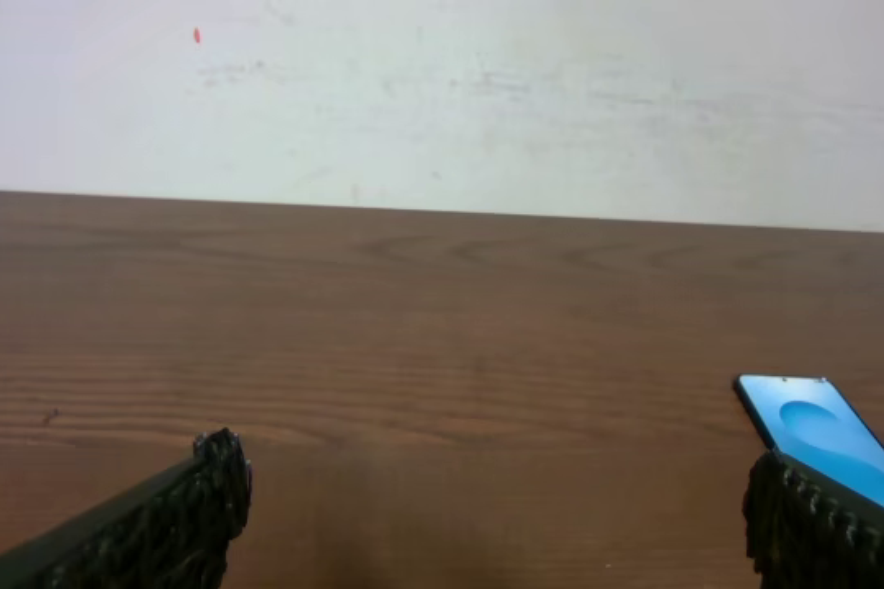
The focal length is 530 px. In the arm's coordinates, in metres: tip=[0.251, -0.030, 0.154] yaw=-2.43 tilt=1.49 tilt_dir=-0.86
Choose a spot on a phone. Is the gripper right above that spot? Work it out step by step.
Phone: at (801, 414)
Going straight down, the gripper lands: below the picture
Error right in the picture: about 0.224 m
Error up in the picture: about 0.207 m
Picture right, in the arm's axes = (cos(yaw), sin(yaw)) = (cos(-2.43), sin(-2.43)) = (-0.757, -0.653)
Picture up, in the arm's axes = (-sin(yaw), cos(yaw)) = (0.653, -0.757)
Move = error right * picture right + error up * picture up = 0.224 * (-0.757, -0.653) + 0.207 * (0.653, -0.757) = (-0.034, -0.303) m
Target = tip + move = (0.251, -0.030) + (-0.034, -0.303) = (0.217, -0.333) m
Distance to move = sqrt((-0.034)^2 + (-0.303)^2) = 0.305 m
Lined up (within 0.02 m)? 0.305 >= 0.02, so no
